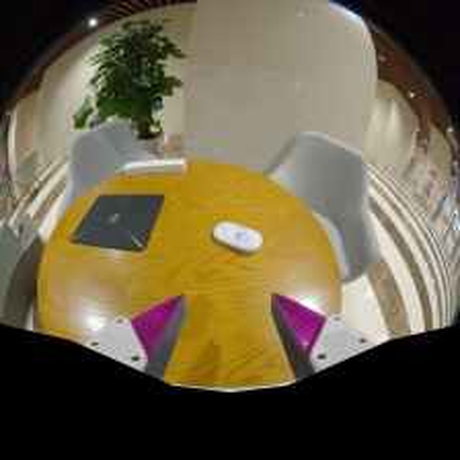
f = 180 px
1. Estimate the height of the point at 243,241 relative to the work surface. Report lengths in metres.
0.026
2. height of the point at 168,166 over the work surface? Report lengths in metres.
0.023
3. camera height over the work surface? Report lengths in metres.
0.295
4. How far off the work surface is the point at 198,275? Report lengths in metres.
0.000
